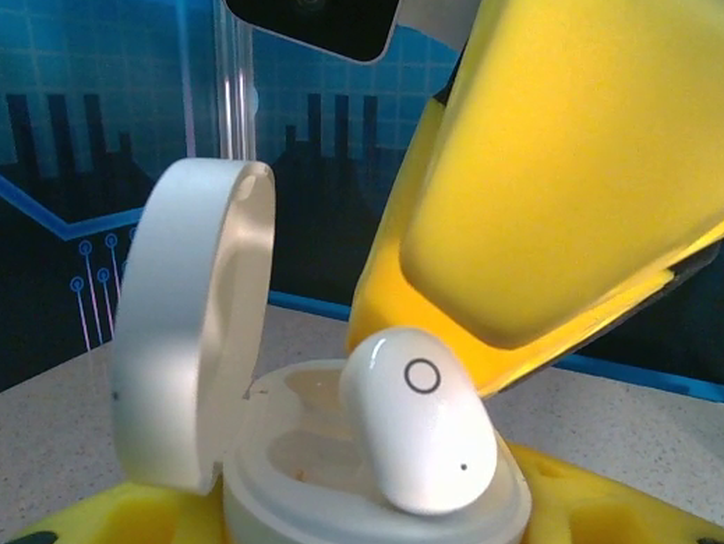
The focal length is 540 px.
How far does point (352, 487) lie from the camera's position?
6.0 cm

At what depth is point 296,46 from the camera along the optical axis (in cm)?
74.1

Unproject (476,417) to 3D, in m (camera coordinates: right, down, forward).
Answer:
(0.013, 0.017, 0.062)

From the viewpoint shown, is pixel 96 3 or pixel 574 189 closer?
pixel 574 189

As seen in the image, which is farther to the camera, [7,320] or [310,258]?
[310,258]

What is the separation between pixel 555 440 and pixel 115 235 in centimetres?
55.0

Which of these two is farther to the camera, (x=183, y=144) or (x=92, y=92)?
(x=183, y=144)

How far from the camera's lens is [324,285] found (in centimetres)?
83.8

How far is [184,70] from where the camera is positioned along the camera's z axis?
0.72 m

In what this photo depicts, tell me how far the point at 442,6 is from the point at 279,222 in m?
0.73

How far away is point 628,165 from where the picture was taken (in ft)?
0.15

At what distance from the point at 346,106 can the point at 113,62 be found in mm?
288

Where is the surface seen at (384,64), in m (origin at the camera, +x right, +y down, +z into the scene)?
(0.029, -0.266, 0.699)

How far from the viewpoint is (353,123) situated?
740 millimetres

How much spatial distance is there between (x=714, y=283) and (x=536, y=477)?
0.65m

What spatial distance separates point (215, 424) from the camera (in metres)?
0.07

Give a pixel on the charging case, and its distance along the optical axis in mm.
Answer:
(339, 533), 53 mm

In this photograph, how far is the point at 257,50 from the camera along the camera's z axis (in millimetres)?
768
